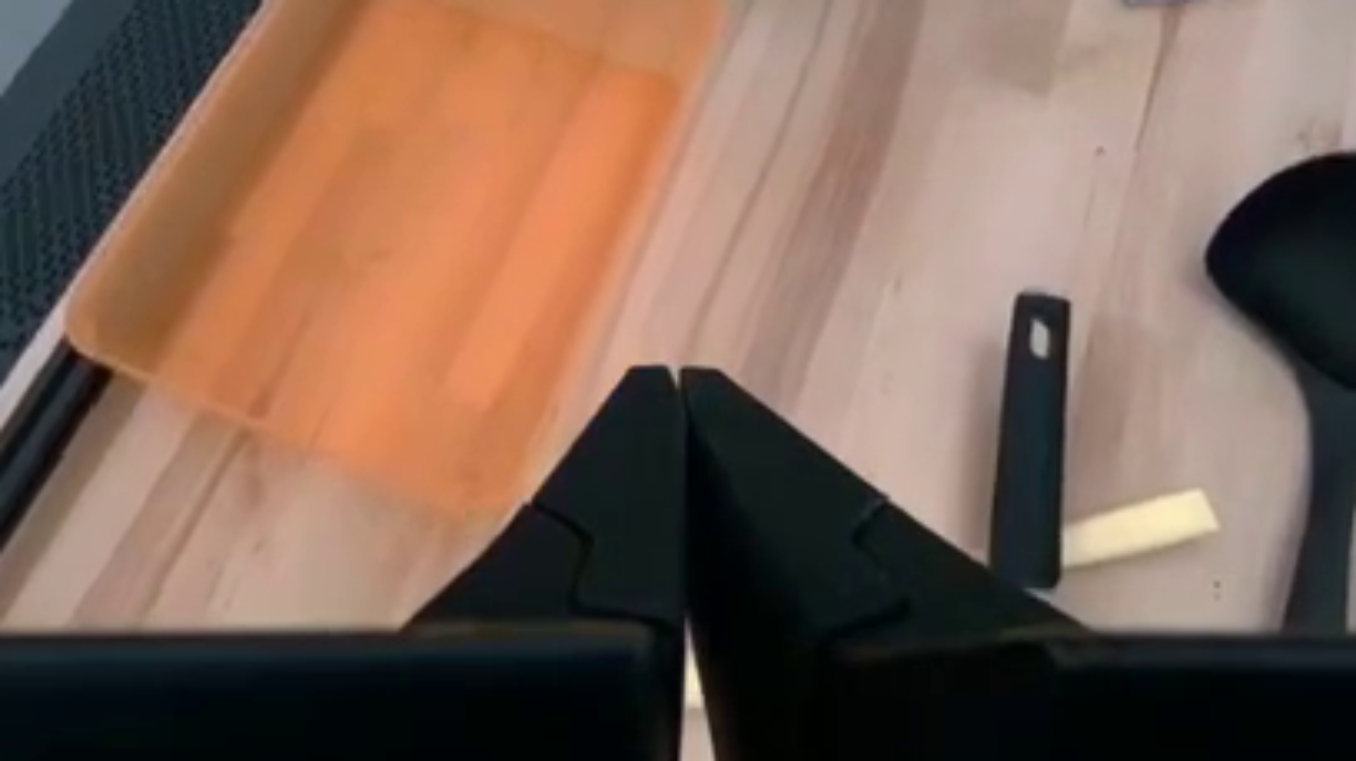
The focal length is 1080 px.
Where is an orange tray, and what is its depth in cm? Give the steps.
Pixel: (347, 280)
Endpoints: (214, 87), (621, 268)
Apparent size = √((621 - 214)² + (268 - 87)²) = 445 px
Actual size ≈ 19.5 cm
Distance = focal length × actual size / apparent size = 1080 × 19.5 / 445 = 47.3 cm
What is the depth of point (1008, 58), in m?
0.540
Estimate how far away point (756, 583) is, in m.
0.072
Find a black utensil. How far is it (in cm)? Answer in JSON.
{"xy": [1321, 250], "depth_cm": 45.1}
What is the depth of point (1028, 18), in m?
0.551
